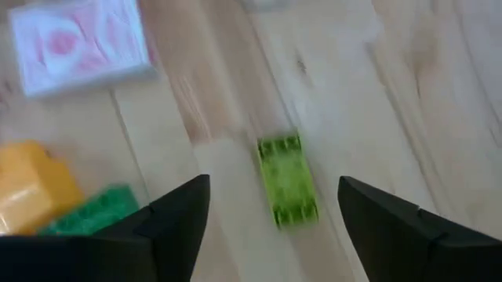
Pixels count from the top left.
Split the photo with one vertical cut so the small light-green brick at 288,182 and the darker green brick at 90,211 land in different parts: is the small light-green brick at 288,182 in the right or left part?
right
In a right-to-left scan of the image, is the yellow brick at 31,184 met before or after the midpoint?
after
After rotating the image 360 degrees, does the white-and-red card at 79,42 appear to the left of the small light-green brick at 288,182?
yes
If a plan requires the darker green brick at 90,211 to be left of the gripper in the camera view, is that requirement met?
yes
